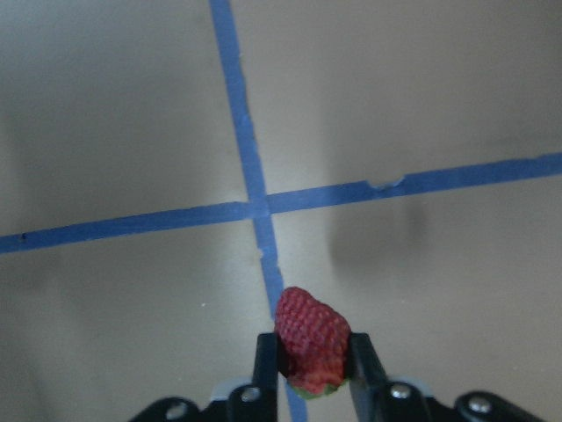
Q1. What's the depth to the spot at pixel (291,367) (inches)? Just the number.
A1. 5.6

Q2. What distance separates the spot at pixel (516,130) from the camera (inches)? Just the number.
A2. 7.0

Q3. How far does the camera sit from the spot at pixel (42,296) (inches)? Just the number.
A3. 9.2

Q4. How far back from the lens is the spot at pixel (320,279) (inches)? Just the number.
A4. 8.1

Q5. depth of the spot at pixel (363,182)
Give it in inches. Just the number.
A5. 7.6

